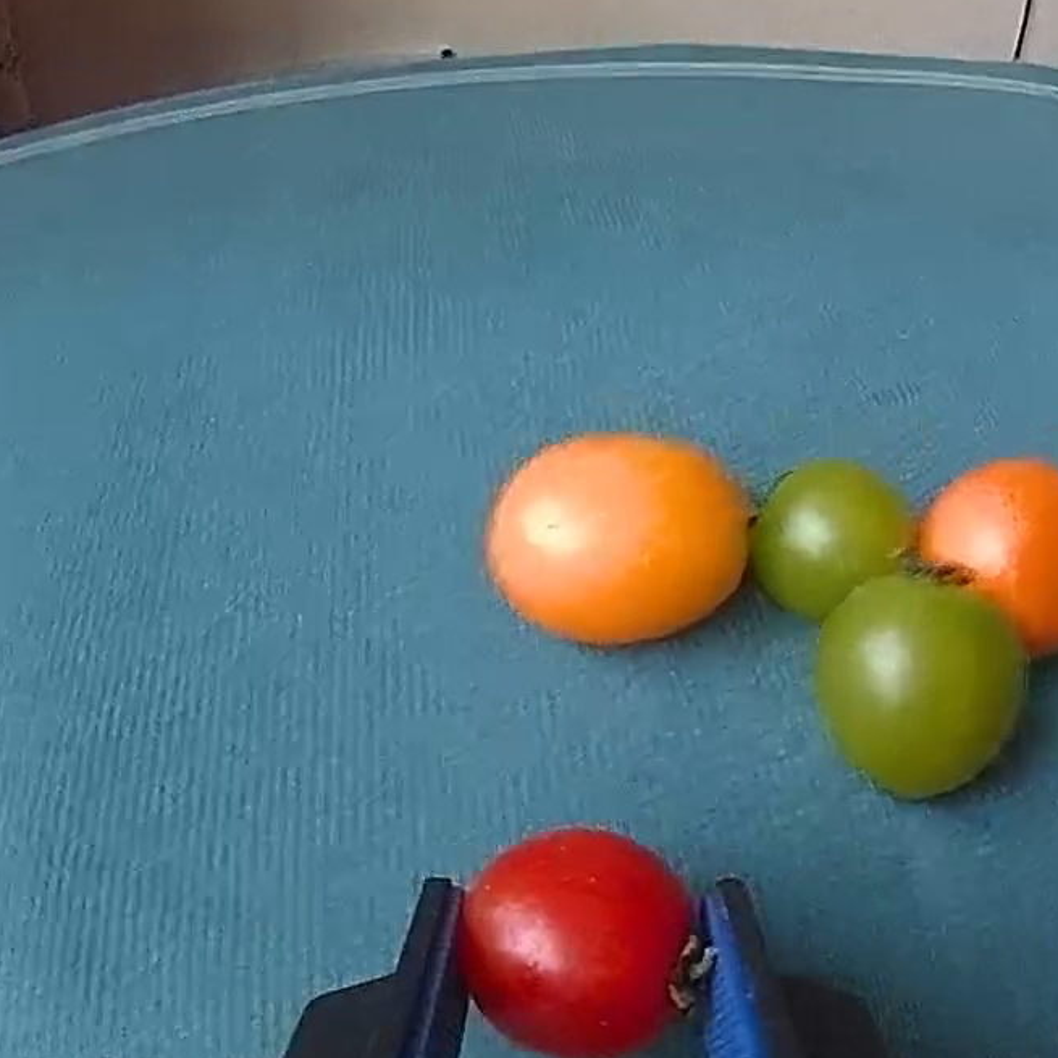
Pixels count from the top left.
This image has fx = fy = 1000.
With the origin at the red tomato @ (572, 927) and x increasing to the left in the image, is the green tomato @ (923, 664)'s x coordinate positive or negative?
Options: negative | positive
negative

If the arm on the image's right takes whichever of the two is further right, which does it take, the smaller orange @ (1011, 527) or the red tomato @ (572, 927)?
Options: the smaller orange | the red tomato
the smaller orange

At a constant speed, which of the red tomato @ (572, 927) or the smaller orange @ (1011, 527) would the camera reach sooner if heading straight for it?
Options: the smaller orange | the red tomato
the red tomato

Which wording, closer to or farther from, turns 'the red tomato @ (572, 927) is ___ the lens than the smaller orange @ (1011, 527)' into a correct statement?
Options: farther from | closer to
closer to

